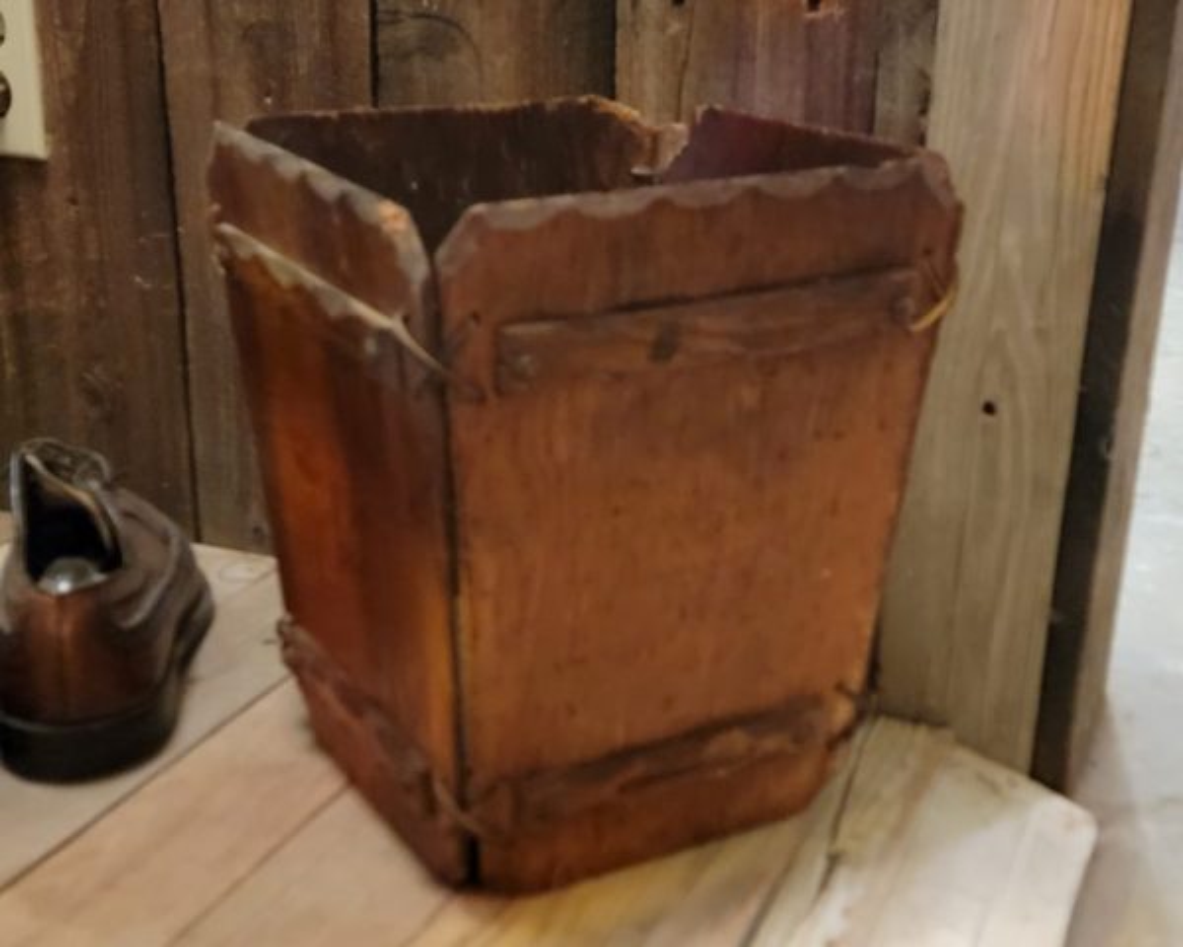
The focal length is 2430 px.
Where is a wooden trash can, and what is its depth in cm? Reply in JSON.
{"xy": [578, 454], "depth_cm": 90.8}
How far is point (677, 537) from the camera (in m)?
0.944
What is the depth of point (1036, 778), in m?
1.153
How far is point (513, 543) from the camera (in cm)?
91.1
